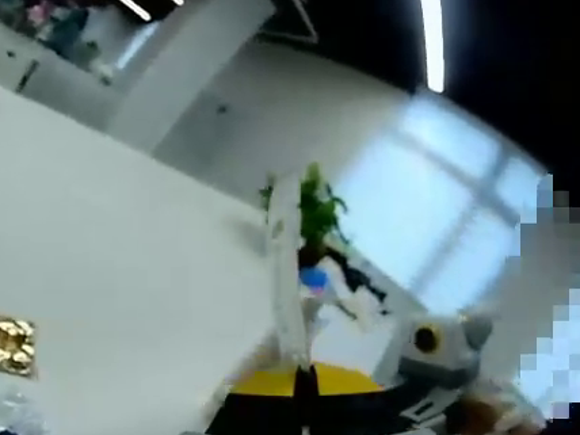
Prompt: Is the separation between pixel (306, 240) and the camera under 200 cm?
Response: Yep

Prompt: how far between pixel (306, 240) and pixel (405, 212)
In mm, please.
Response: 1501 mm

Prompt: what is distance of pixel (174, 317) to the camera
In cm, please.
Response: 37.6 cm

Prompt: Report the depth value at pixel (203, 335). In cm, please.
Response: 38.9 cm

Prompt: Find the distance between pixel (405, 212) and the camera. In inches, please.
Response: 90.6 in

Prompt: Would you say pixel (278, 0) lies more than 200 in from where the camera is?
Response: Nope

